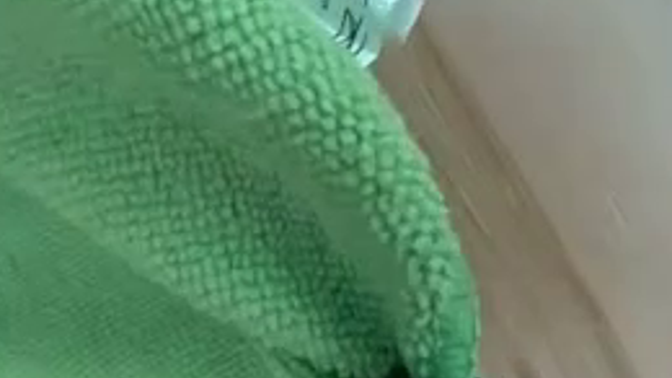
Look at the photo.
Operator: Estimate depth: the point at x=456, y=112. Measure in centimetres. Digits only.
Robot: 16.5
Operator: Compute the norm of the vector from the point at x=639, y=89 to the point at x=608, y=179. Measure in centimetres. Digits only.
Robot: 1.8
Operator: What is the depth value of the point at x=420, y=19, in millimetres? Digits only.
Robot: 164
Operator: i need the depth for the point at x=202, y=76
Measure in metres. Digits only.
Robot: 0.107
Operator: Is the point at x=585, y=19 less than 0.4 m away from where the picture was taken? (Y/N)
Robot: Y
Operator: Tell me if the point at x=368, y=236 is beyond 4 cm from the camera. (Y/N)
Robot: Y
